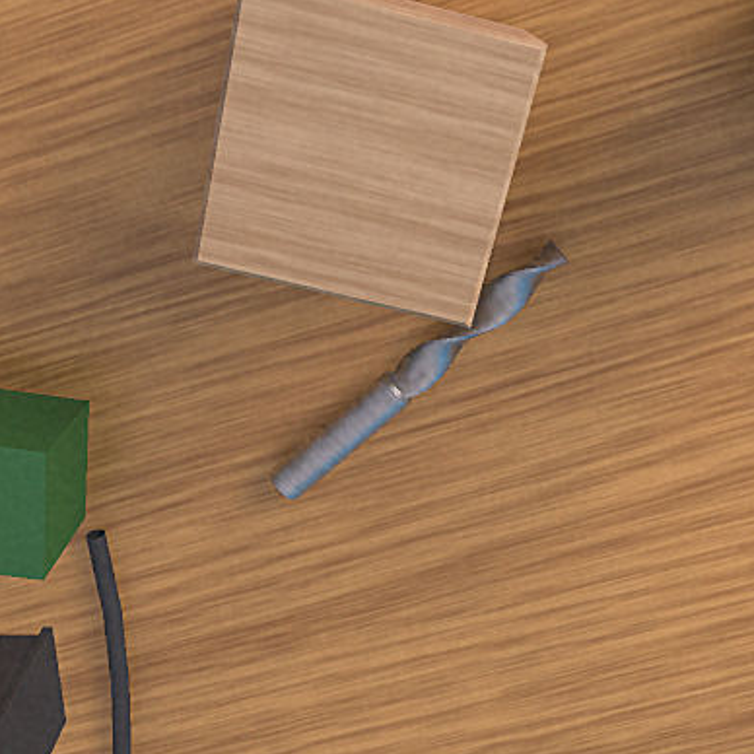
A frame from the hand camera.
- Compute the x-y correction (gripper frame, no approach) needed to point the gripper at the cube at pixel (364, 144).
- Left by 7mm, up by 52mm.
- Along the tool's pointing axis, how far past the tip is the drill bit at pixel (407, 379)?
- About 84mm.
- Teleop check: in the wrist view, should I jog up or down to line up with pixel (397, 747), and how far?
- Down by 93mm.
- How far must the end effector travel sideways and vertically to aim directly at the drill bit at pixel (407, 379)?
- Left by 2mm, up by 0mm.
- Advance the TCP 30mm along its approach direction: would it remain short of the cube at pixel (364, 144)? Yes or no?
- Yes.
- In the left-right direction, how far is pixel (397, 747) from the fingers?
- Left by 5mm.
